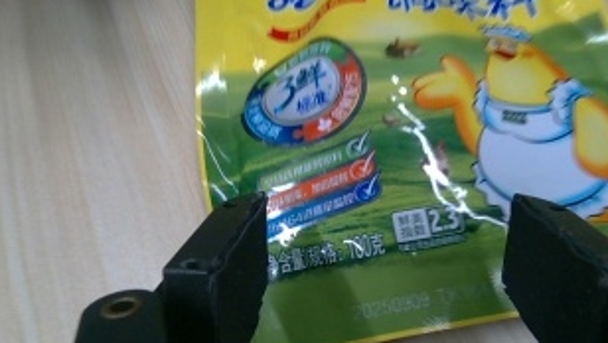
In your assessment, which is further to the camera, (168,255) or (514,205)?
(168,255)

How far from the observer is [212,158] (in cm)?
14.4

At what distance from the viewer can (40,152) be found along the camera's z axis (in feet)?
0.553

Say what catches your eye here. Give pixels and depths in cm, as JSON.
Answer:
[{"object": "pouch", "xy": [421, 121], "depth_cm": 12.5}]

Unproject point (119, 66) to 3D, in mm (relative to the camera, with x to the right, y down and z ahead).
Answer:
(-75, -43, 185)

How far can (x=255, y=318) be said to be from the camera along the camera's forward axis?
0.282ft

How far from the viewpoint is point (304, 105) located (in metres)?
0.136

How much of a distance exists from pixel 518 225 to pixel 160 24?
0.553ft

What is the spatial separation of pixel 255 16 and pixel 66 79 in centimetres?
8.3

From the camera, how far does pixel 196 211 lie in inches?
5.83

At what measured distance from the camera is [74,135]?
17.1 centimetres

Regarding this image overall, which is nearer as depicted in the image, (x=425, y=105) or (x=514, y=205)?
(x=514, y=205)

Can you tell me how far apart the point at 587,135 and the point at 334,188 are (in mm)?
78

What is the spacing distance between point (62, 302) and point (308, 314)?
8.0 cm

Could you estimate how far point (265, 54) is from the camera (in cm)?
15.4

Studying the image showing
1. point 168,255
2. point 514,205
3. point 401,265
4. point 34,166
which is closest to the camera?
point 514,205

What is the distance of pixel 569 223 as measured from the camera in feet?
0.245

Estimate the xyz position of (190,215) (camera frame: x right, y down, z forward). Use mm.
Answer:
(-38, 15, 148)
